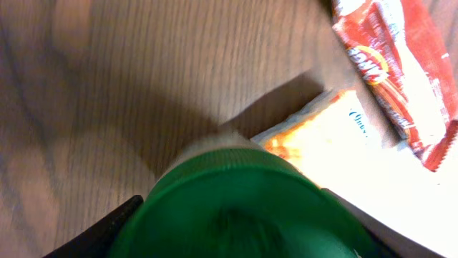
[request] Relative to my fingertips, how far to the side is the packet at (385, 29)? Tell me briefly.
[reply] Roughly 10.6 centimetres right.
[request] Before approaching the green-lidded container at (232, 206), how far must I move horizontally and vertically to be lined up? Answer in a sentence.
[reply] Go 0.2 centimetres right and 1.9 centimetres up.
[request] For the packet at (385, 29), give the up-or-down offset from the gripper's boresight in the wrist image. Answer in a sentence.
[reply] The packet at (385, 29) is 6.7 centimetres up.
